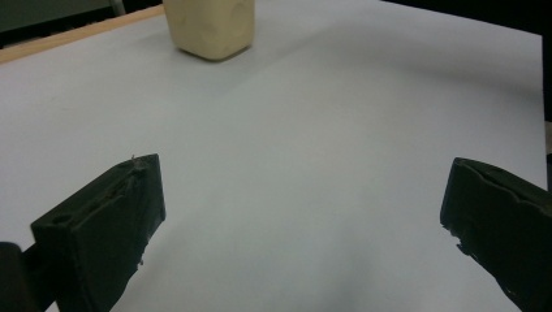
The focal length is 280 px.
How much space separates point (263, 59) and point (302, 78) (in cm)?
6.3

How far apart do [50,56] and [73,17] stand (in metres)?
1.632

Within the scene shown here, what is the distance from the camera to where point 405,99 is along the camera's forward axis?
0.936ft

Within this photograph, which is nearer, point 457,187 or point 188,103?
point 457,187

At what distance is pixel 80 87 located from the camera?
11.02 inches

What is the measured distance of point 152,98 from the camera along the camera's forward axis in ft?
0.893

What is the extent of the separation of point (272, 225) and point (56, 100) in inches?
9.50

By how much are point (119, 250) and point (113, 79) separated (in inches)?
11.07

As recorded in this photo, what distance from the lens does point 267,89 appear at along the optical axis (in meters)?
0.290

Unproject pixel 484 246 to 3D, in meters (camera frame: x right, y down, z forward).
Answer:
(0.055, 0.024, 0.073)

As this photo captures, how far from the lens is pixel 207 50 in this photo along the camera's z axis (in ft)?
1.033

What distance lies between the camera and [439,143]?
0.237 meters

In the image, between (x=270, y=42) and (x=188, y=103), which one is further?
(x=270, y=42)

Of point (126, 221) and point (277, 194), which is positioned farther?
point (277, 194)

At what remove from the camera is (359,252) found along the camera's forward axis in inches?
6.47

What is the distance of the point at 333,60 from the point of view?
0.344 m

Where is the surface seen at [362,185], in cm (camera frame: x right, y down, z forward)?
(6.1, 2.1, 20.1)
